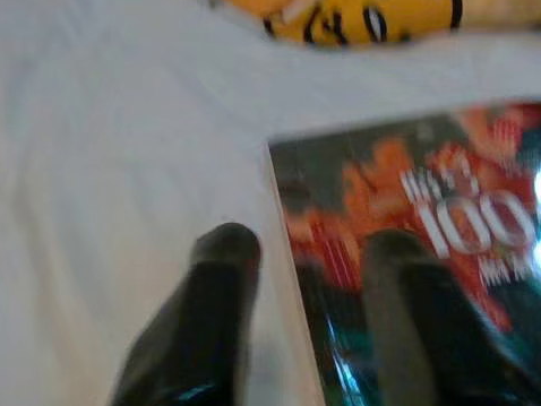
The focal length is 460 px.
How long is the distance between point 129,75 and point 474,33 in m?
0.238

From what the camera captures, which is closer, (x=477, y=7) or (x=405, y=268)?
(x=405, y=268)

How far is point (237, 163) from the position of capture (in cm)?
23.8

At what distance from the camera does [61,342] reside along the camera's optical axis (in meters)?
0.171

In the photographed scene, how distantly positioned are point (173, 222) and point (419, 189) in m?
0.112

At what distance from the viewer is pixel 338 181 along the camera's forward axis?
0.709 feet

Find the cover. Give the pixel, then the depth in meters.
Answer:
(497,273), 0.176 meters

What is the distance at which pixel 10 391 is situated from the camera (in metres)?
0.158

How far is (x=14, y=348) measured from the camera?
0.169 meters

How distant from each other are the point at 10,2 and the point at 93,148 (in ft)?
0.774

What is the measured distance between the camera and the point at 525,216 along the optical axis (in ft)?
0.630

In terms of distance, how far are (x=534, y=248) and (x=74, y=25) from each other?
1.139 ft

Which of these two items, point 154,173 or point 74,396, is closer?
point 74,396

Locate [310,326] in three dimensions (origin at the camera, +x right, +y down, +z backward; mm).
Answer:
(15, 46, -169)

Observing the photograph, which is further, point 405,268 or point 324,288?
point 324,288

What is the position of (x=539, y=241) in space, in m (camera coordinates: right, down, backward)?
(0.109, 0.016, -0.184)

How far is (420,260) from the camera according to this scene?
81 mm

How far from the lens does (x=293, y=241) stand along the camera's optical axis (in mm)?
196
